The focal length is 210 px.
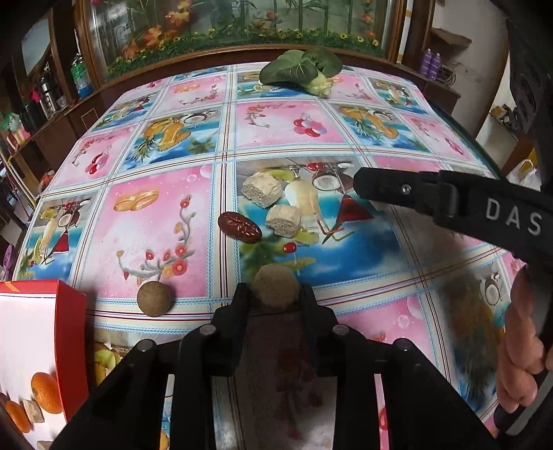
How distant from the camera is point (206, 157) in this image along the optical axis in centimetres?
20.2

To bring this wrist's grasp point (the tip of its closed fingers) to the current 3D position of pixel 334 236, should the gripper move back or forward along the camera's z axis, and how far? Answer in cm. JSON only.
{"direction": "forward", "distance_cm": 2.4}

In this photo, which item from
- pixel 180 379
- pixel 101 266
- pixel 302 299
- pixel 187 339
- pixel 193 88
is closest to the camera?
pixel 180 379

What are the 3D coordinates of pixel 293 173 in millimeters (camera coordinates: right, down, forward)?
(17, -56, 189)

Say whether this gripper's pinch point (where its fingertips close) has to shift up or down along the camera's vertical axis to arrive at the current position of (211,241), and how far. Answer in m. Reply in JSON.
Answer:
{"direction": "up", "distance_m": 0.029}

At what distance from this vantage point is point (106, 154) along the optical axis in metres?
0.220

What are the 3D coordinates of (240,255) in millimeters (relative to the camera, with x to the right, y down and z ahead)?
(-23, 14, 145)

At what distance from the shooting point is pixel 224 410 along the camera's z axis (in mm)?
89

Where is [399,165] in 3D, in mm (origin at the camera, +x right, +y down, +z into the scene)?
(142, -78, 204)

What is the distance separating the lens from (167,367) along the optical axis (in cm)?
6.5

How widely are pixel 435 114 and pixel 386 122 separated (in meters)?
0.256

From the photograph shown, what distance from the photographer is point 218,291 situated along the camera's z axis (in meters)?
0.131

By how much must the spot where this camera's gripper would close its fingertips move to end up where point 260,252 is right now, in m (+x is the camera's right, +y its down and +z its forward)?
(-0.009, -0.022, 0.016)

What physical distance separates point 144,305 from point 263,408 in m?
0.093

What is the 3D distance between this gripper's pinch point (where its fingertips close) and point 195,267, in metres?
0.057

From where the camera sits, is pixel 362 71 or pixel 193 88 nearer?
pixel 193 88

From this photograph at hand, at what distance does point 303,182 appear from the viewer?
0.599 feet

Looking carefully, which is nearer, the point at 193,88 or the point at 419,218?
the point at 419,218

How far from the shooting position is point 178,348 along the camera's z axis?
73 mm

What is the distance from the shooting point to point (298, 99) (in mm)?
290

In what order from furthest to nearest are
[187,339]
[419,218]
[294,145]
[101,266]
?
[294,145] > [419,218] > [101,266] > [187,339]

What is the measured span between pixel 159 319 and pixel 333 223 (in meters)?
0.144

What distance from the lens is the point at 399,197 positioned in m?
0.090

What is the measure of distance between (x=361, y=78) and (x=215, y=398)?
1.868ft

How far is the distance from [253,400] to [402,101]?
0.555m

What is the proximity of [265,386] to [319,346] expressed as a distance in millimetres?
55
